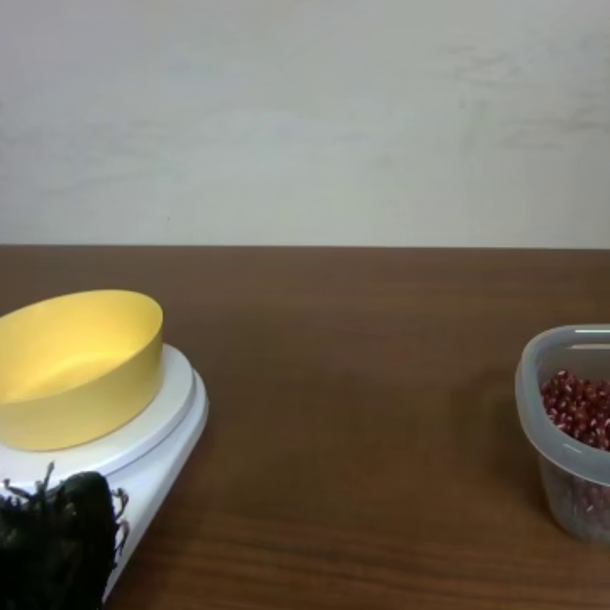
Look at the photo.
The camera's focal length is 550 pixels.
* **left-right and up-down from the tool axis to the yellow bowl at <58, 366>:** left 22.0cm / down 12.1cm
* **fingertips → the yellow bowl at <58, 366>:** 35.1cm
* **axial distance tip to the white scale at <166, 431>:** 19.4cm
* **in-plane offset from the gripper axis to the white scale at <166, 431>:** left 12.9cm / down 13.4cm
